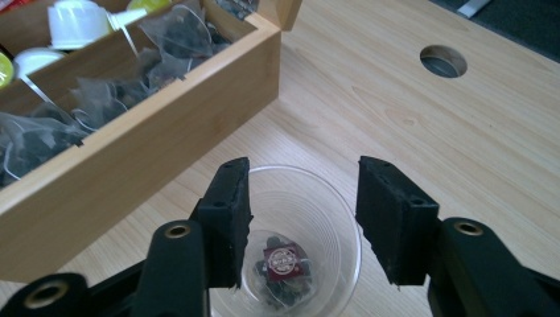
the small red tag located at [284, 268] width: 2.2cm
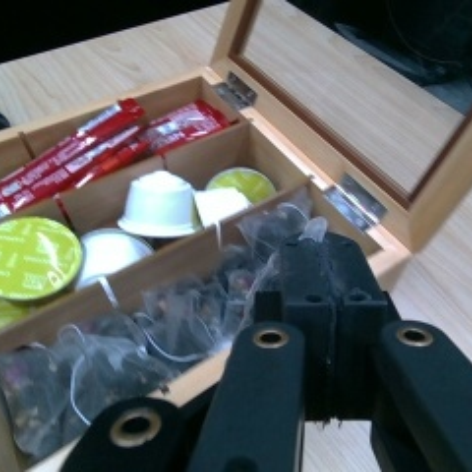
the hinge located at [356, 203] width: 1.9cm
